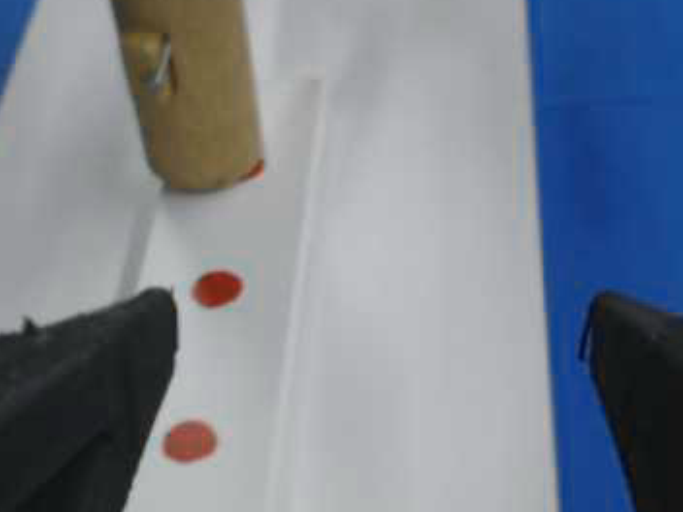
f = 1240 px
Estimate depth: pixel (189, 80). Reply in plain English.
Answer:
Pixel (189, 80) appears at a camera distance of 408 millimetres.
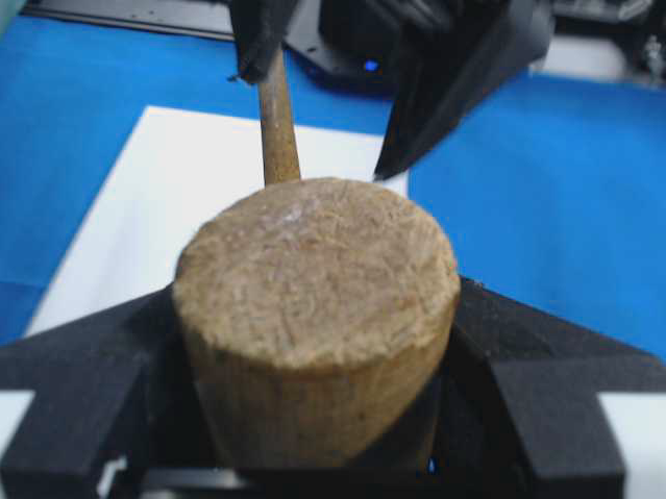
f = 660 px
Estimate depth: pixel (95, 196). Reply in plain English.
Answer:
Pixel (95, 196) appears at a camera distance of 473 millimetres.
